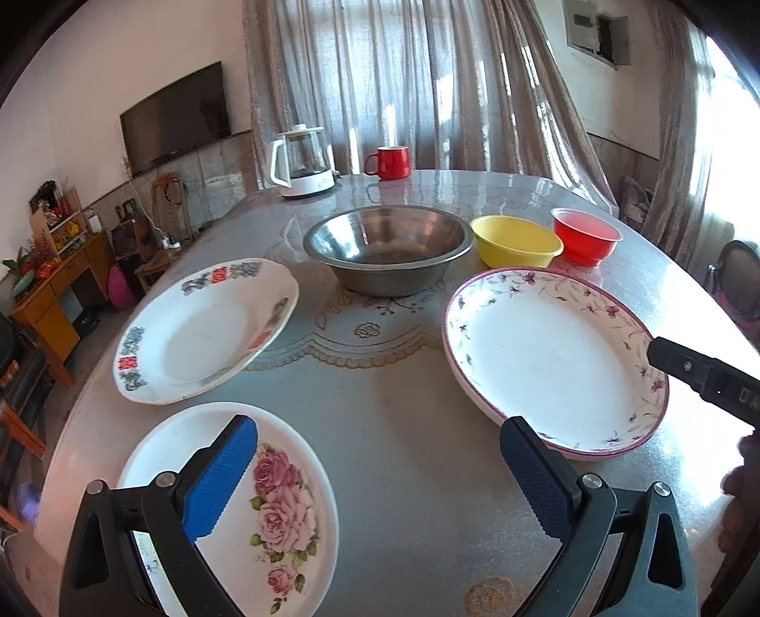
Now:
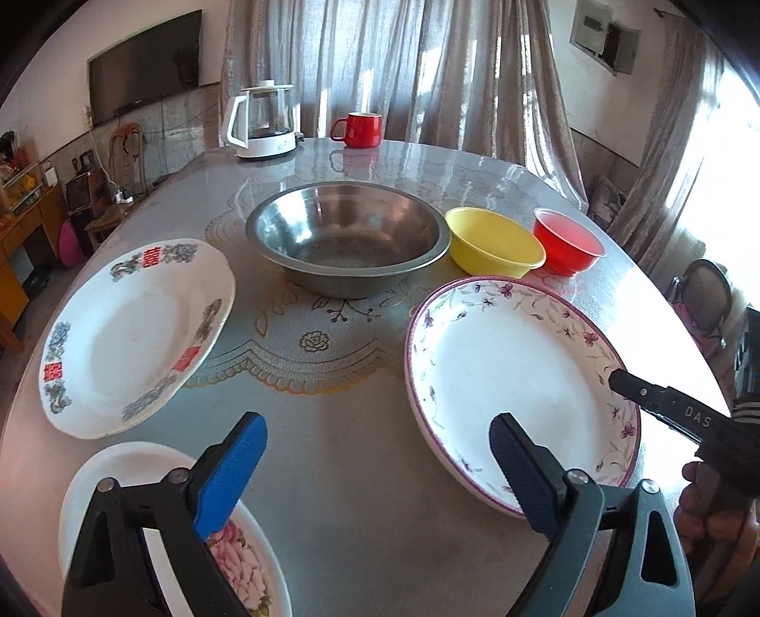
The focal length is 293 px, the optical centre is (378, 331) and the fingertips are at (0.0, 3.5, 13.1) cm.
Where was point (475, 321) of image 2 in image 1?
[504, 306]
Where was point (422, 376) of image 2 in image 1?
[459, 346]
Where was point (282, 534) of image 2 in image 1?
[338, 475]
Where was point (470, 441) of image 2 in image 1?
[505, 395]
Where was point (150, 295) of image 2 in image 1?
[220, 305]
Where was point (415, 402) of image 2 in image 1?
[455, 365]
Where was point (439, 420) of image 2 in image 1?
[476, 379]
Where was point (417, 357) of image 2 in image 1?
[454, 331]
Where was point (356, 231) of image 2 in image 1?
[397, 246]
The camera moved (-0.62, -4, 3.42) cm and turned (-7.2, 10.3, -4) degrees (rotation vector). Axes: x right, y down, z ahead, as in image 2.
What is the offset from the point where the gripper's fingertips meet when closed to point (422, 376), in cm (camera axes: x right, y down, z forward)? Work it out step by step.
Same point in image 1: (459, 346)
Lens distortion: small
Corrected for the turn = (459, 346) rotated by (7.2, -10.3, 4) degrees = (405, 313)
Disparity in y = 313 − 376 = -63 px
Pixels from centre = 313 − 331 = -18 px
Depth = (focal length × move down − pixels from centre × move ahead) ÷ disparity = (293 × (-4) − (-18) × 3.42) ÷ (-63) = (-1172 − (-61.56)) ÷ (-63) = -1110.44 ÷ (-63) = 17.6 cm
Right of the camera = (x − centre x) × depth ÷ focal length = (422 − 378) × 17.6 ÷ 293 = 2.6 cm
Down from the camera = (y − centre y) × depth ÷ focal length = (376 − 331) × 17.6 ÷ 293 = 2.7 cm
From the fingertips = (right, down, depth) − fingertips = (2.6, 2.7, 17.6) − (0.0, 3.5, 13.1) = (2.6, -0.8, 4.5) cm
Between the fingers? no
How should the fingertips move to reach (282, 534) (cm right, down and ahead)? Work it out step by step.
Same point in image 1: (338, 475)
Lens distortion: too large to triangulate
Estimated depth ≈ 11.5 cm
Right of the camera ≈ -4.8 cm
Down from the camera ≈ 10.2 cm
From the fingertips = (right, down, depth) − fingertips = (-4.8, 10.2, 11.5) − (0.0, 3.5, 13.1) = (-4.8, 6.7, -1.6) cm
Between the fingers? no
